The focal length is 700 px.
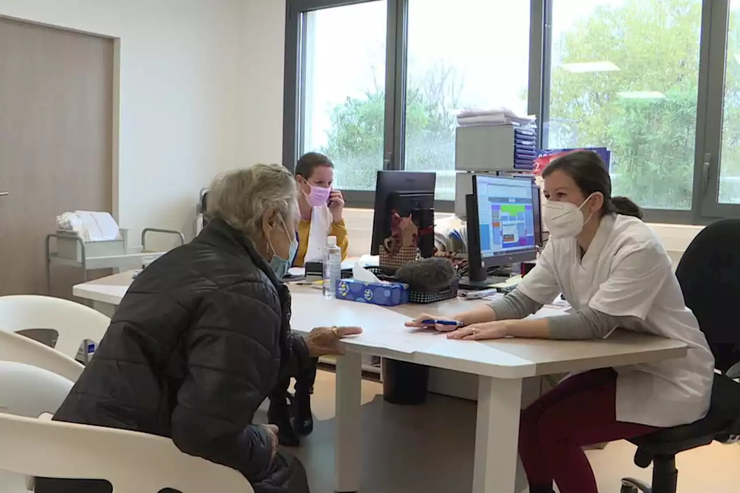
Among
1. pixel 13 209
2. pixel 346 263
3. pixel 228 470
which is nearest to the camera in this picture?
pixel 228 470

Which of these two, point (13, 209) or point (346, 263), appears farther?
point (13, 209)

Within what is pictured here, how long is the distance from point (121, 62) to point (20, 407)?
338 centimetres

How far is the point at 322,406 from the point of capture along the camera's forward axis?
3.36 m

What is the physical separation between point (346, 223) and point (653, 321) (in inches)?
112

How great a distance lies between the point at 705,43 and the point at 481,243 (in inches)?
75.3

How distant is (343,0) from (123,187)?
1.93 m

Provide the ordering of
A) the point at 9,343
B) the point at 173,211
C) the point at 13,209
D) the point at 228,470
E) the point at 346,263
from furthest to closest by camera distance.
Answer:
the point at 173,211 > the point at 13,209 > the point at 346,263 > the point at 9,343 > the point at 228,470

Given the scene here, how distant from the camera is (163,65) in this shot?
4.62 meters

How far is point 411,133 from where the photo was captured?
181 inches

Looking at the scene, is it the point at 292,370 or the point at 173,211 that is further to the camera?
the point at 173,211

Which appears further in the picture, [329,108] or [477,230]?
[329,108]

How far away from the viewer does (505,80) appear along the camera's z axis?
419 centimetres

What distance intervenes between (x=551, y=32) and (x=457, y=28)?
63 cm

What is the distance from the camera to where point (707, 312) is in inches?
85.8

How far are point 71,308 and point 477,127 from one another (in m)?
2.07

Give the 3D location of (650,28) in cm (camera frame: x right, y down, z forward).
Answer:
(146, -114, 366)

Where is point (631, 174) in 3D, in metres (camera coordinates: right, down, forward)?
(1.40, -0.39, 3.77)

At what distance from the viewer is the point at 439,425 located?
3160 mm

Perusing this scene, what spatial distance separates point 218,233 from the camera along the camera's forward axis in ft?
4.95

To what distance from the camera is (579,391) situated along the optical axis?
6.32 ft

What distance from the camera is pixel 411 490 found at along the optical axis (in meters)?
2.47

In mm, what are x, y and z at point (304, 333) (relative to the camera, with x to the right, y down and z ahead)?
(-172, 230, 1857)
